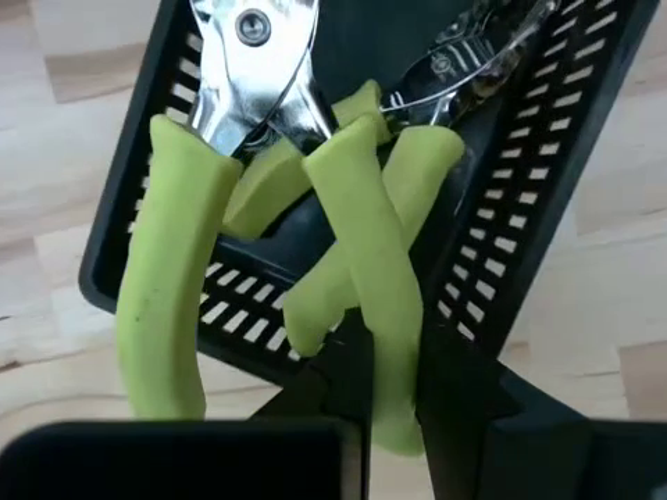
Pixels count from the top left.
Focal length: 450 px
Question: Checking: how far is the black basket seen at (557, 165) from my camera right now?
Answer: Around 11.1 cm

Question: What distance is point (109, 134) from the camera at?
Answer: Around 17.9 cm

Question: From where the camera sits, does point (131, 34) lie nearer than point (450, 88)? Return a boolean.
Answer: False

